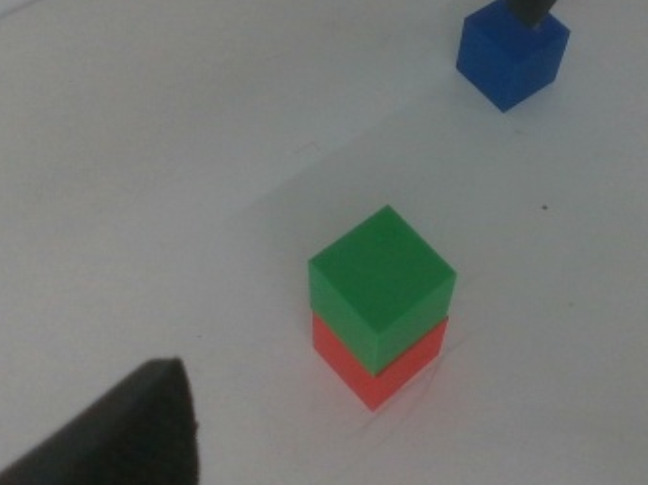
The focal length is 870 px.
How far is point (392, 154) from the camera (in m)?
0.579
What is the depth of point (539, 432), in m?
0.474
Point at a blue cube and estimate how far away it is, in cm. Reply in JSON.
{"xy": [510, 52], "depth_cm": 56.8}
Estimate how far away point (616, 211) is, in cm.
56.1
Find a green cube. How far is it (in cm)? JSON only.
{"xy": [380, 275], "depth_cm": 40.1}
